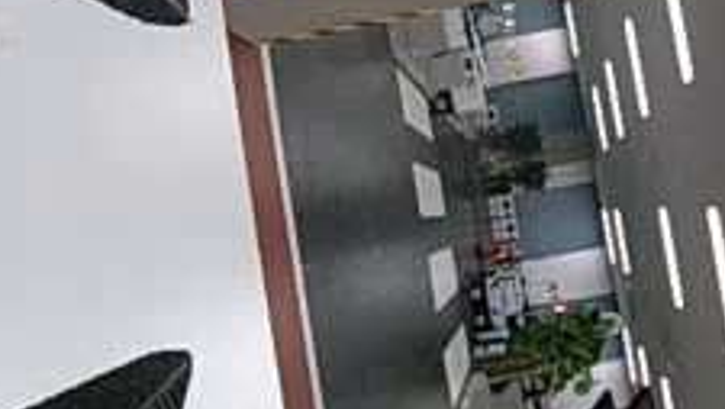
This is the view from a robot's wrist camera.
What's the distance from my viewpoint to point <285, 246>?
a: 3.12 m
b: 1.01 m
c: 1.78 m
Answer:
a
Is point <552, 339> more in the foreground than point <439, 323>?
a: Yes
b: No
Answer:
b
Of point <401, 169> and point <227, 265>, which sits deeper in the scene?
a: point <227, 265>
b: point <401, 169>
Answer:
b
Distance, point <111, 120> to point <285, 246>?
a: 1.21 m
b: 5.77 m
c: 0.55 m
d: 2.64 m
Answer:
d
